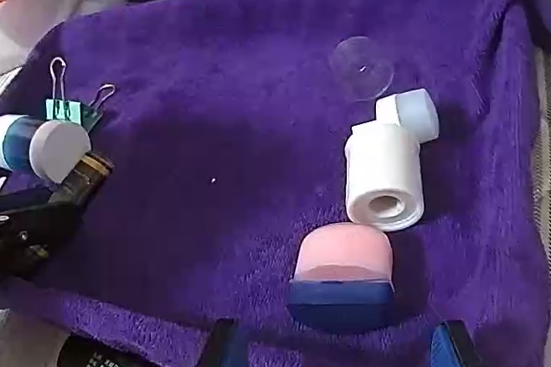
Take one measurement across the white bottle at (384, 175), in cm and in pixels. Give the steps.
Physical span ≈ 2.7 cm
Edges: (347, 175), (420, 175)
Span in the image = 420 - 347 = 73 px
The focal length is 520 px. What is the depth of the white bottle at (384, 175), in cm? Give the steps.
Distance = focal length * physical span / span in the image = 520 * 2.7 / 73 = 19.2 cm
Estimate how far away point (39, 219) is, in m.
0.217
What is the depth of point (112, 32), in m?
0.322
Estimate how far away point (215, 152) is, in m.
0.251
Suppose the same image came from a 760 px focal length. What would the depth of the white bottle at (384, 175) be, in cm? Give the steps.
Distance = focal length * physical span / span in the image = 760 * 2.7 / 73 = 28.1 cm
